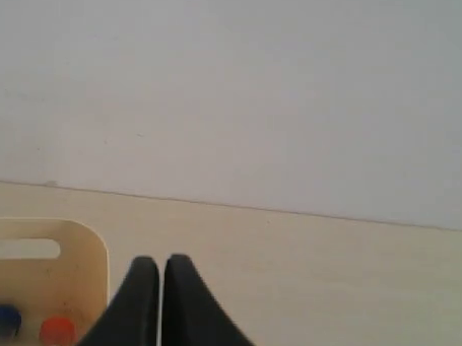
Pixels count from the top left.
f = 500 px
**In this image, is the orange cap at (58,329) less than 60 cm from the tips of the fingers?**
yes

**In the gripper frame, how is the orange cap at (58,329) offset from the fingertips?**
left: 10.7 cm / down: 27.6 cm / forward: 32.3 cm

